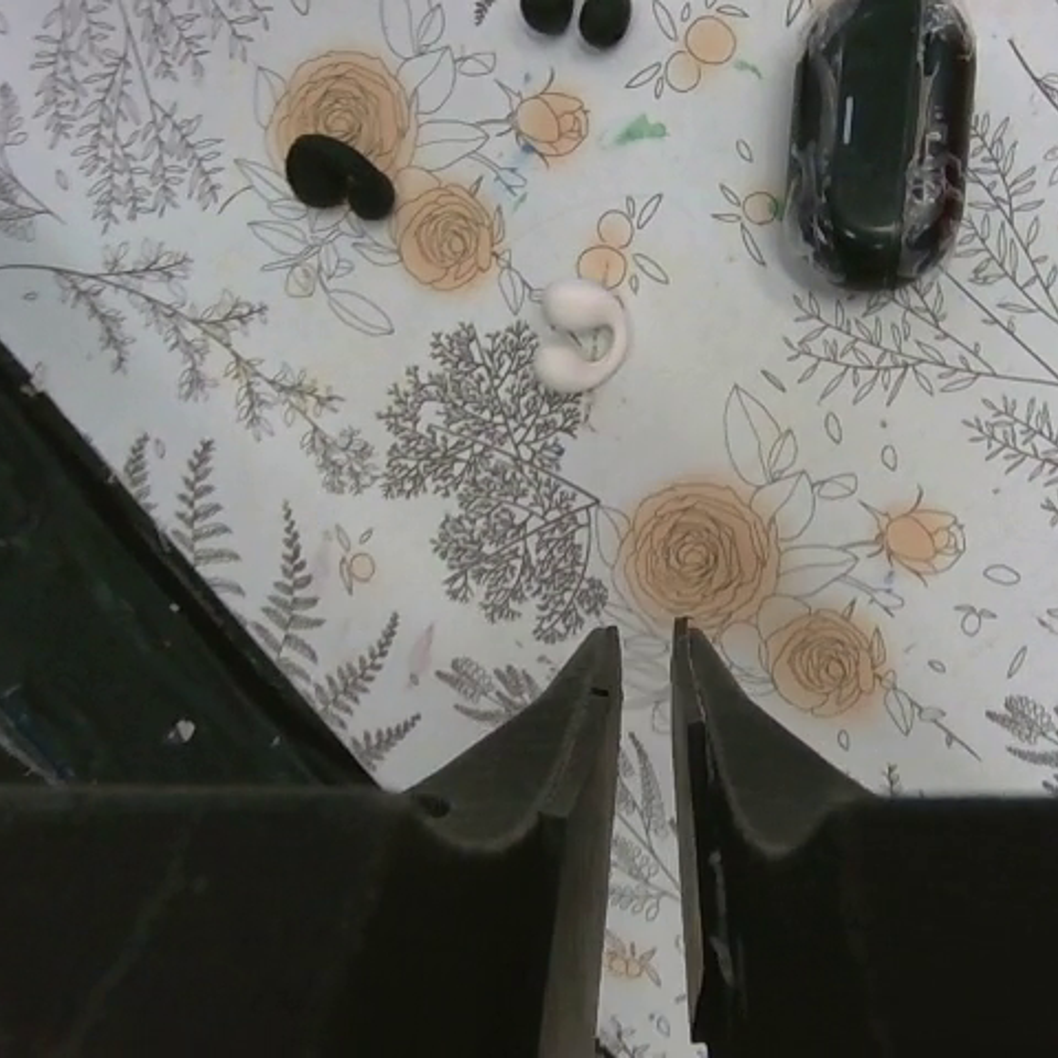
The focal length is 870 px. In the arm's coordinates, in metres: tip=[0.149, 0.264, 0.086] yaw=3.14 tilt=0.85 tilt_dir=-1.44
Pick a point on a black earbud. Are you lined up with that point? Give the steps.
Black earbud: pixel (327, 175)
Spot straight below the gripper: (692, 604)
Gap right in the image: about -0.088 m
Gap up in the image: about 0.107 m
Image right, in the arm's axes = (cos(yaw), sin(yaw)) = (cos(3.14), sin(3.14)) = (-1.000, 0.002)
Image up, in the arm's axes = (-sin(yaw), cos(yaw)) = (-0.002, -1.000)
Move = gap right * image right + gap up * image up = -0.088 * (-1.000, 0.002) + 0.107 * (-0.002, -1.000) = (0.088, -0.107) m
Goal = tip + move = (0.149, 0.264) + (0.088, -0.107) = (0.237, 0.157) m
Length of the move = sqrt(0.088^2 + (-0.107)^2) = 0.139 m
Lined up (within 0.02 m)? 0.139 >= 0.02, so no
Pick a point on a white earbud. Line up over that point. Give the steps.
White earbud: pixel (576, 303)
Spot straight below the gripper: (692, 604)
Gap right in the image: about -0.028 m
Gap up in the image: about 0.076 m
Image right, in the arm's axes = (cos(yaw), sin(yaw)) = (cos(3.14), sin(3.14)) = (-1.000, 0.002)
Image up, in the arm's axes = (-sin(yaw), cos(yaw)) = (-0.002, -1.000)
Move = gap right * image right + gap up * image up = -0.028 * (-1.000, 0.002) + 0.076 * (-0.002, -1.000) = (0.028, -0.076) m
Goal = tip + move = (0.149, 0.264) + (0.028, -0.076) = (0.177, 0.188) m
Length of the move = sqrt(0.028^2 + (-0.076)^2) = 0.081 m
Already lined up (within 0.02 m)? 0.081 >= 0.02, so no
